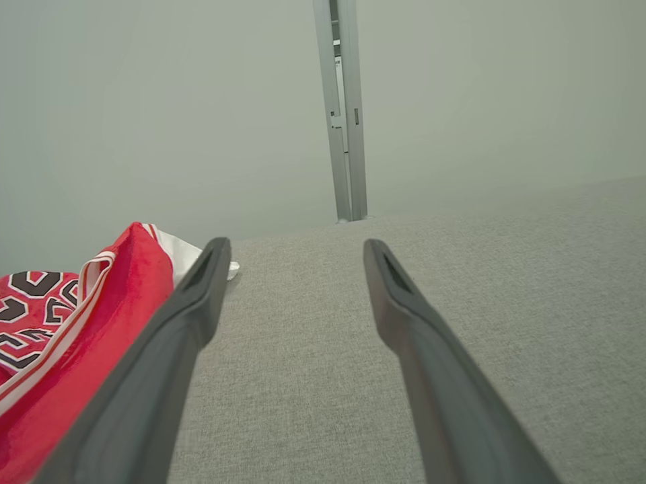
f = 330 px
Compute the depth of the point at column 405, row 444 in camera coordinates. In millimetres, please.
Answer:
219 mm
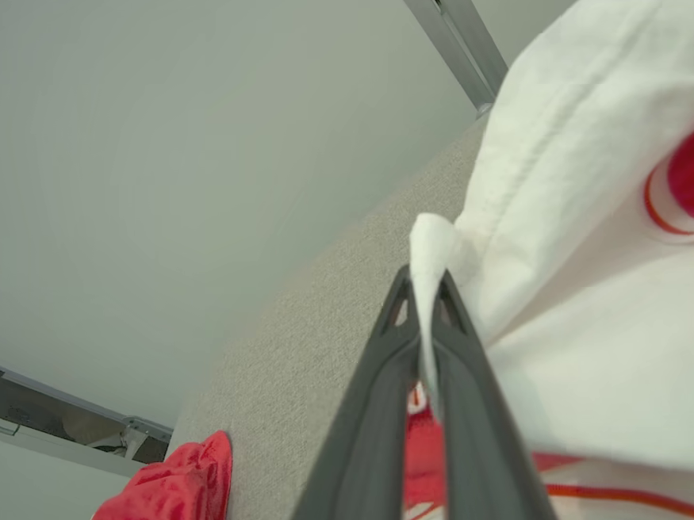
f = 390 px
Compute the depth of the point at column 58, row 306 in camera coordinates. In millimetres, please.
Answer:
765 mm
